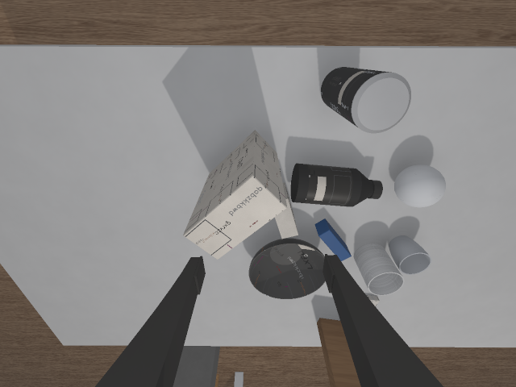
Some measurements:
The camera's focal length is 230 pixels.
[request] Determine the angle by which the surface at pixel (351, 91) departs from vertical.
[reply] 0 degrees
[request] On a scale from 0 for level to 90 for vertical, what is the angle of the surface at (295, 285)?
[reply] 55 degrees
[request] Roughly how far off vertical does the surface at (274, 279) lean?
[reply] 43 degrees
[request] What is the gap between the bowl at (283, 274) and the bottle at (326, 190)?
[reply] 75 millimetres
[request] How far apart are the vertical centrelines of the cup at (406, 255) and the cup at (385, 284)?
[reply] 62 millimetres
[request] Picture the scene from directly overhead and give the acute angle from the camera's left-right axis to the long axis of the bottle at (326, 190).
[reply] 5 degrees
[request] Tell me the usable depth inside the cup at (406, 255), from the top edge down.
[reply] 50 millimetres
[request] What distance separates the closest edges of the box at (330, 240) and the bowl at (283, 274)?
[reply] 16 millimetres
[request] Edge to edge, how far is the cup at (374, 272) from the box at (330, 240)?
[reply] 29 millimetres
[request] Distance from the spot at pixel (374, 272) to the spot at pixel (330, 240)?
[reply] 94 millimetres
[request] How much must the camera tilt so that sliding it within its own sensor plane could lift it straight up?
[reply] 60 degrees
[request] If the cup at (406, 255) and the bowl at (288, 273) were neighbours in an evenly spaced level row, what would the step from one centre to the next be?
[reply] 228 millimetres
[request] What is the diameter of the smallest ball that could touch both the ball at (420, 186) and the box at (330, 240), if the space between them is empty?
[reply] 119 millimetres
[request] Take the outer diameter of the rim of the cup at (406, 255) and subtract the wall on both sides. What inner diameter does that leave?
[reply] 51 millimetres
